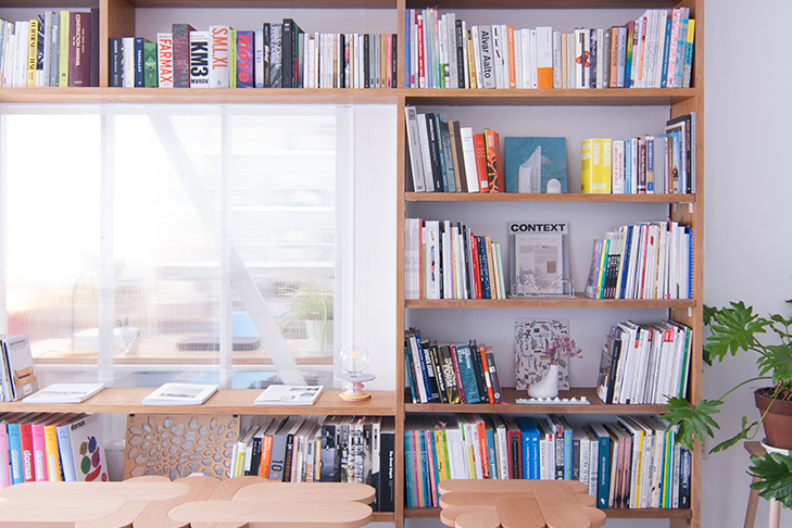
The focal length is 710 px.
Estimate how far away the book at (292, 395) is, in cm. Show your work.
Opposite edges: (259, 394), (319, 395)
Actual size ≈ 24.4 cm
Size in the image = sqrt((319 - 259)^2 + (395 - 394)^2) = 60 px
Depth = focal length * actual size / size in the image = 710 * 24.4 / 60 = 288.7 cm
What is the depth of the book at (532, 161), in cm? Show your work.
Opposite edges: (504, 164), (566, 164)
Actual size ≈ 26.0 cm
Size in the image = 566 - 504 = 62 px
Depth = focal length * actual size / size in the image = 710 * 26.0 / 62 = 297.7 cm
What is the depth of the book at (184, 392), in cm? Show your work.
Opposite edges: (142, 402), (217, 385)
Actual size ≈ 31.6 cm
Size in the image = sqrt((217 - 142)^2 + (402 - 385)^2) = 77 px
Depth = focal length * actual size / size in the image = 710 * 31.6 / 77 = 291.4 cm
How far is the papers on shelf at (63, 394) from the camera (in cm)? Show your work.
Opposite edges: (22, 401), (105, 385)
Actual size ≈ 34.3 cm
Size in the image = sqrt((105 - 22)^2 + (401 - 385)^2) = 85 px
Depth = focal length * actual size / size in the image = 710 * 34.3 / 85 = 286.5 cm
